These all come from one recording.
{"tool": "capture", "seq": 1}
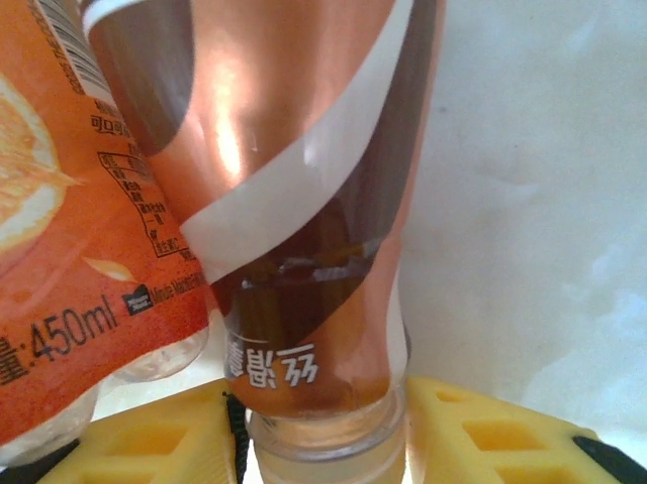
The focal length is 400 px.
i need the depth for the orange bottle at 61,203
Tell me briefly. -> It's roughly 2.2 inches from the lens.
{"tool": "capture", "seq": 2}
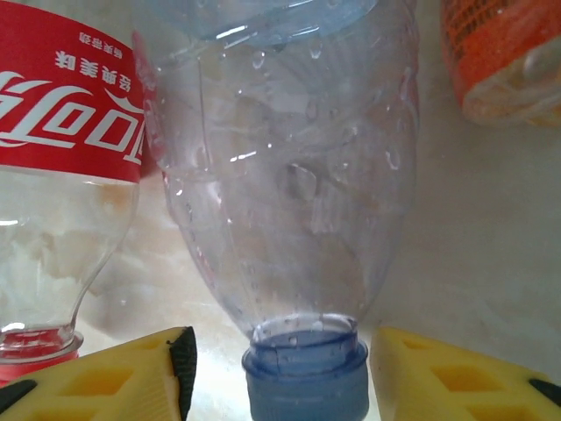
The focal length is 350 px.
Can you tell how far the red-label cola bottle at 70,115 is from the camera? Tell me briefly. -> The camera is 4.0 inches from the red-label cola bottle at 70,115.
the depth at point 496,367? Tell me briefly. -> About 2.7 inches from the camera.
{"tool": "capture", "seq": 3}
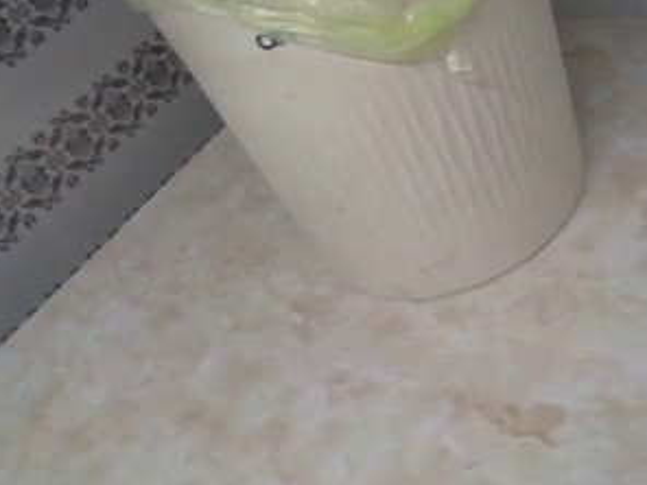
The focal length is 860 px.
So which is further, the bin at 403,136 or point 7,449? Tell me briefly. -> Point 7,449 lies farther out.
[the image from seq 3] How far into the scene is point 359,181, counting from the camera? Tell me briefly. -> I'd estimate 21.1 inches.
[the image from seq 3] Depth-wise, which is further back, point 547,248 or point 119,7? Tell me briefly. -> Point 119,7, by depth.
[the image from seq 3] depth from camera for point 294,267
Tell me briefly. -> It's roughly 27.8 inches from the lens.
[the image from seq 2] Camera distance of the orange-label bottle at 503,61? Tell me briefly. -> 2.4 inches, roughly.
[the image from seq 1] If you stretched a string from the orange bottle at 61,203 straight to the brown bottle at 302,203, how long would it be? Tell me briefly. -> About 1.4 inches, straight-line.
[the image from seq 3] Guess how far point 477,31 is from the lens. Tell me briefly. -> Close to 18.9 inches.
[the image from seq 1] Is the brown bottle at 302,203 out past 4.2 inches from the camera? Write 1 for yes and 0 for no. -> 0
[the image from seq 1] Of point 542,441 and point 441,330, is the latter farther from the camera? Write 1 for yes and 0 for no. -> 1
